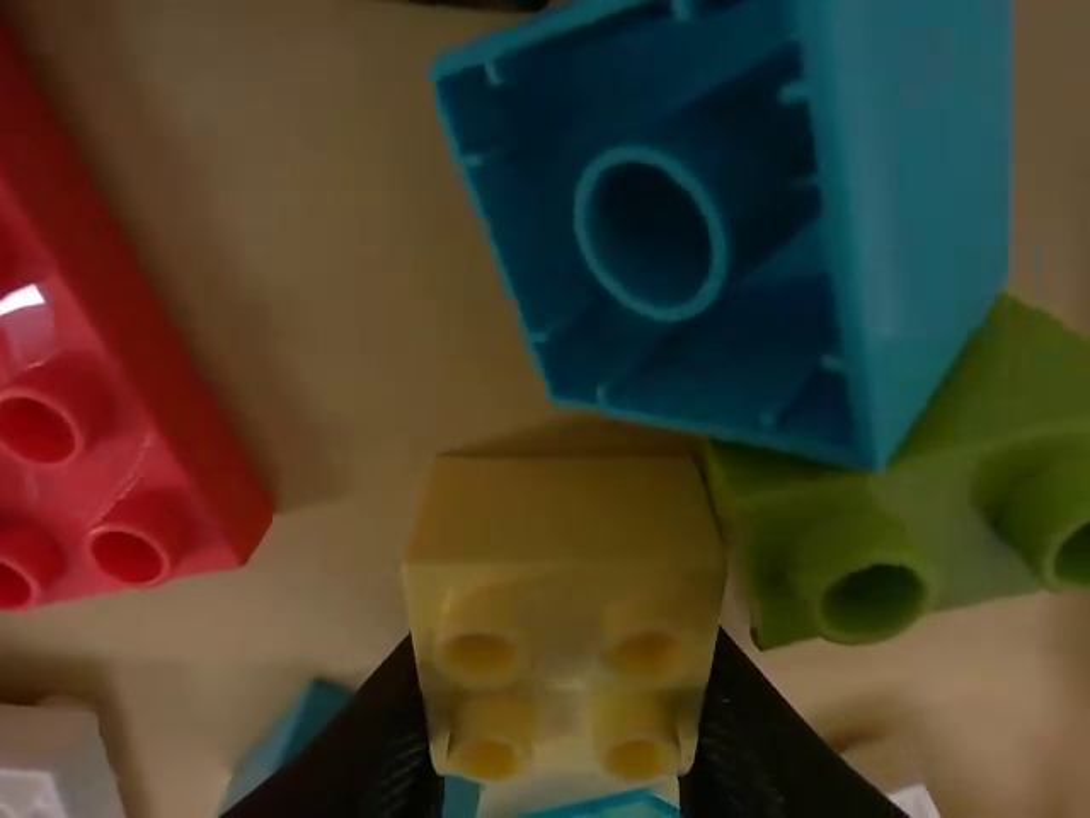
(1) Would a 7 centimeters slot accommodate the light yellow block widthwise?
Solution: yes
